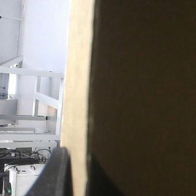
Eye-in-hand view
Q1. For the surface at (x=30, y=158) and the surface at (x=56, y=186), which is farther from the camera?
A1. surface at (x=30, y=158)

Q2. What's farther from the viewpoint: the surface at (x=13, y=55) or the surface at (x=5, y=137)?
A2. surface at (x=13, y=55)

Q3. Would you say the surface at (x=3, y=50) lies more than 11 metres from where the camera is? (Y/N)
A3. N

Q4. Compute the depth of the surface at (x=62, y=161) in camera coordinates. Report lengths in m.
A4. 0.10

